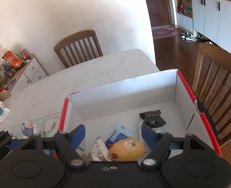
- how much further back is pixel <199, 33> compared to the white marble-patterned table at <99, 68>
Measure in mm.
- 1219 millimetres.
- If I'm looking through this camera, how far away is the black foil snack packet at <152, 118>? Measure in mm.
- 255 millimetres.
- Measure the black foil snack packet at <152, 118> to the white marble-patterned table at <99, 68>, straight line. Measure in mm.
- 351 millimetres.
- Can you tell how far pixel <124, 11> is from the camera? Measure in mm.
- 961 millimetres.
